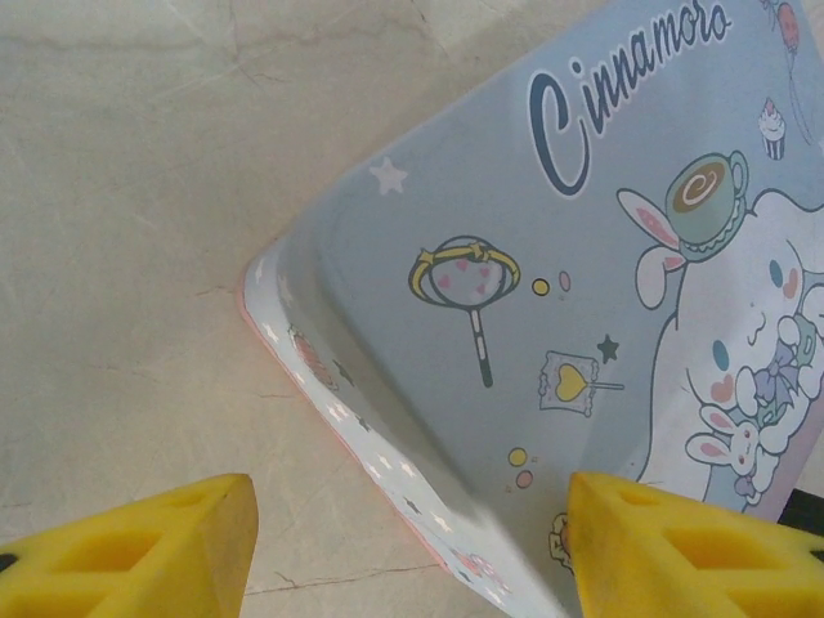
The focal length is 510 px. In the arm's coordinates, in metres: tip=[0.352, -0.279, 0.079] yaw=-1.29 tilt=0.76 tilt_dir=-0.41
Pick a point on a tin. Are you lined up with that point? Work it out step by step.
Tin: pixel (552, 295)
Spot straight below the gripper: (299, 453)
Error right in the image ≈ 0.023 m
Error up in the image ≈ 0.038 m
Image right, in the arm's axes = (cos(yaw), sin(yaw)) = (cos(-1.29), sin(-1.29)) = (0.277, -0.961)
Image up, in the arm's axes = (-sin(yaw), cos(yaw)) = (0.961, 0.277)
Move = error right × image right + error up × image up = 0.023 × (0.277, -0.961) + 0.038 × (0.961, 0.277) = (0.043, -0.012) m
Target = tip + move = (0.352, -0.279) + (0.043, -0.012) = (0.395, -0.291) m
Length of the move = √(0.043² + (-0.012)²) = 0.045 m
Lined up (within 0.02 m)? 0.045 ≥ 0.02, so no
